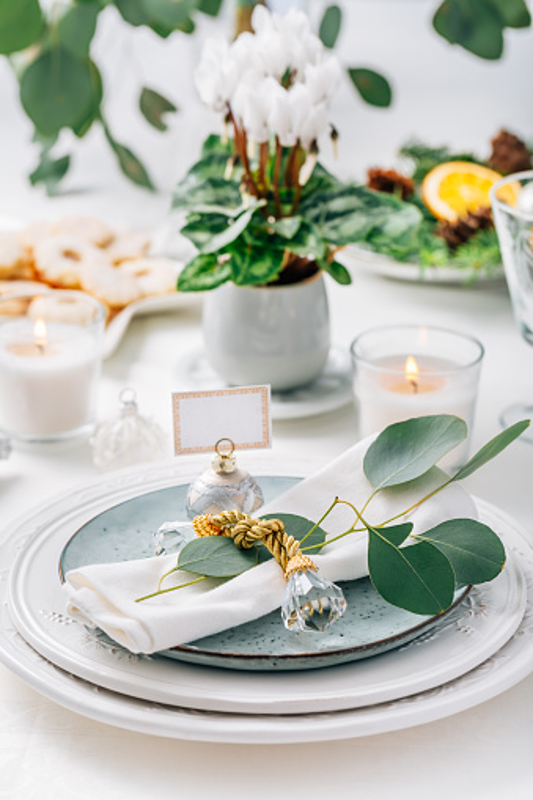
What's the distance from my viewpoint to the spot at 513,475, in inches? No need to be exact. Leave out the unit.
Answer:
44
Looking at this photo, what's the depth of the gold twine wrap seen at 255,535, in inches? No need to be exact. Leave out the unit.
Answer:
35
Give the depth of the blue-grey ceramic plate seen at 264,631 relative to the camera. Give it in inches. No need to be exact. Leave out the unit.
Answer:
34
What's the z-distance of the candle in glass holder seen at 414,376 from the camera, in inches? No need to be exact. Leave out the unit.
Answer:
43
